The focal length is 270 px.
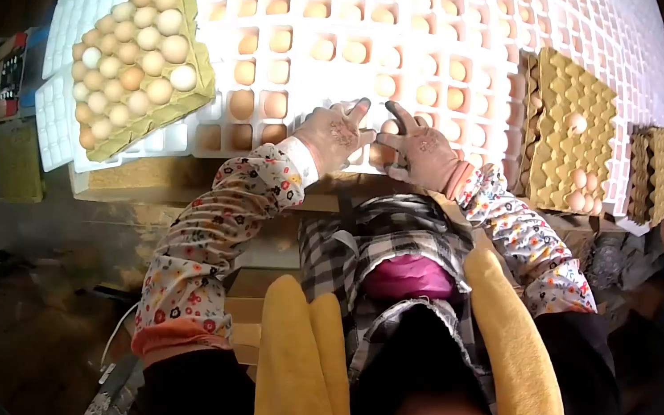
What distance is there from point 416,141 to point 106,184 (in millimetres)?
786

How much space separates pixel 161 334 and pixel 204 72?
377 mm

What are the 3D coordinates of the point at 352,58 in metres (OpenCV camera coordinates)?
(0.035, -0.253, 0.416)

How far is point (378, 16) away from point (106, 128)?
49.4cm

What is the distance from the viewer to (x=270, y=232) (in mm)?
1533

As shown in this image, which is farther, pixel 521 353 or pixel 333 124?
pixel 333 124

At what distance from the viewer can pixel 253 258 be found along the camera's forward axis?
4.365 ft

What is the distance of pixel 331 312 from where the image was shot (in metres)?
0.220

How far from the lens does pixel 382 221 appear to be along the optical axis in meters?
0.416

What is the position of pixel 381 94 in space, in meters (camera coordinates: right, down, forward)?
(0.088, -0.199, 0.452)

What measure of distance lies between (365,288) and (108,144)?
463mm

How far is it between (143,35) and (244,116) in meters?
0.227

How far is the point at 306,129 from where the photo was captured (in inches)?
13.19

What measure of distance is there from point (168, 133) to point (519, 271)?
23.44 inches

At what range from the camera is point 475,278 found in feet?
0.757

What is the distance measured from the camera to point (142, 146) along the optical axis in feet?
1.386

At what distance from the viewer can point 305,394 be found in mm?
132

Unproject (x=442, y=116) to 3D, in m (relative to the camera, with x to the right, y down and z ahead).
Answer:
(0.196, -0.161, 0.437)

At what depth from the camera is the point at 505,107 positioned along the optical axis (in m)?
0.424
